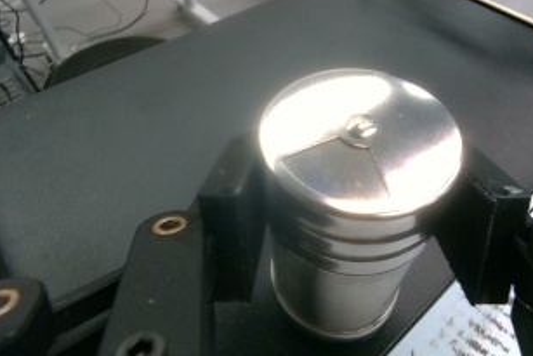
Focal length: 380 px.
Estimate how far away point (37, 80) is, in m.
1.425
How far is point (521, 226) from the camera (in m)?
0.072
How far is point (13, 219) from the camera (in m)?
0.146
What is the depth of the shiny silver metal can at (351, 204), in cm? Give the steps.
True size: about 2.9 cm
Opposite edges: (268, 166), (426, 238)
Size in pixels = sqrt((426 - 268)^2 + (238 - 166)^2) = 174 px
Distance from the camera = focal length * true size / size in pixels = 380 * 2.9 / 174 = 6.3 cm
